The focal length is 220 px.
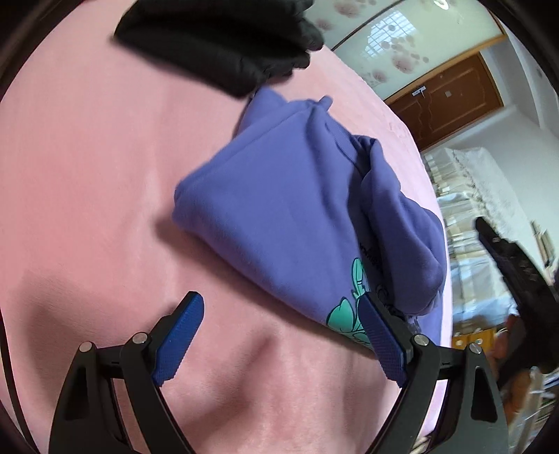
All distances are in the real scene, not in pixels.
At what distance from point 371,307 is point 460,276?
48.69 inches

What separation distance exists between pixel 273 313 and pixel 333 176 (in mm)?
134

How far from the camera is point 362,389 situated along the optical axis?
16.9cm

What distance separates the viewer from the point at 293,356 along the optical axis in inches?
5.43

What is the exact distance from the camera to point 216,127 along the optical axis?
0.587 ft

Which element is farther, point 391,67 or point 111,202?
point 391,67

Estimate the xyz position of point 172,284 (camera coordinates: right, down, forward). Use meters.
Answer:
(-0.063, 0.028, 0.113)

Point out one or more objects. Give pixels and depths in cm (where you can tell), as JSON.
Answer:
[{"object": "pink bed", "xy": [87, 175]}, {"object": "purple sweatshirt", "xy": [297, 210], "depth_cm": 16.2}]

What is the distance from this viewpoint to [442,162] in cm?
135.2

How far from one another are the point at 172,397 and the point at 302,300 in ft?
0.347

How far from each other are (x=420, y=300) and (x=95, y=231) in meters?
0.260

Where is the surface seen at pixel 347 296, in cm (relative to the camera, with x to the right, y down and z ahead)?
(5.3, 4.7, 15.7)

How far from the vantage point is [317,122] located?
214mm

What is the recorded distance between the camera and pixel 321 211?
0.177m

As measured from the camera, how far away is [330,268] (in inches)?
6.23

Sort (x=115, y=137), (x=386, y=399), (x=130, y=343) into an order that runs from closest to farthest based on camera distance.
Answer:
1. (x=130, y=343)
2. (x=115, y=137)
3. (x=386, y=399)

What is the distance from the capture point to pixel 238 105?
208mm

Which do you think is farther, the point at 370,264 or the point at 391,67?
the point at 391,67
